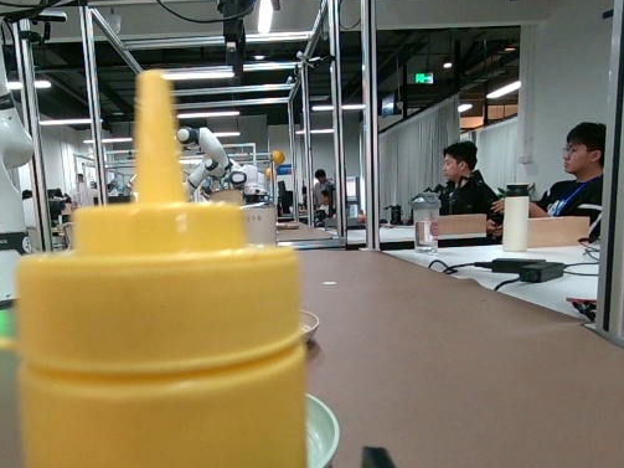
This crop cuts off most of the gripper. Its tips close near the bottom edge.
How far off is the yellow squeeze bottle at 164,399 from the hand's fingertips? 3in
